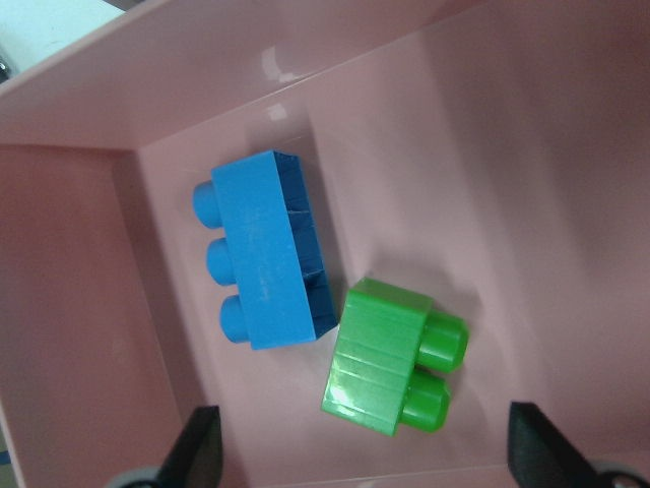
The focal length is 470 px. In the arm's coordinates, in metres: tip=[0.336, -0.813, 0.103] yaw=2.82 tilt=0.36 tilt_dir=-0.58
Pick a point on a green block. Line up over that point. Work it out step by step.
Green block: pixel (391, 332)
Spot straight below the gripper: (398, 365)
Error right in the picture ~ -0.003 m
Error up in the picture ~ 0.015 m
Picture right, in the arm's axes = (cos(yaw), sin(yaw)) = (cos(2.82), sin(2.82)) = (-0.949, 0.316)
Picture up, in the arm's axes = (-sin(yaw), cos(yaw)) = (-0.316, -0.949)
Move = error right * picture right + error up * picture up = -0.003 * (-0.949, 0.316) + 0.015 * (-0.316, -0.949) = (-0.002, -0.015) m
Target = tip + move = (0.336, -0.813) + (-0.002, -0.015) = (0.334, -0.828) m
Length of the move = sqrt((-0.002)**2 + (-0.015)**2) = 0.015 m
Lined up before moving (within 0.02 m)? 0.015 < 0.02, so yes
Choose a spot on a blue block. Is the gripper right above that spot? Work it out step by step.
Blue block: pixel (267, 254)
Spot straight below the gripper: (398, 365)
Error right in the picture ~ -0.064 m
Error up in the picture ~ 0.052 m
Picture right, in the arm's axes = (cos(yaw), sin(yaw)) = (cos(2.82), sin(2.82)) = (-0.949, 0.316)
Picture up, in the arm's axes = (-sin(yaw), cos(yaw)) = (-0.316, -0.949)
Move = error right * picture right + error up * picture up = -0.064 * (-0.949, 0.316) + 0.052 * (-0.316, -0.949) = (0.044, -0.070) m
Target = tip + move = (0.336, -0.813) + (0.044, -0.070) = (0.380, -0.883) m
Length of the move = sqrt(0.044**2 + (-0.070)**2) = 0.083 m
Lined up (within 0.02 m)? 0.083 >= 0.02, so no
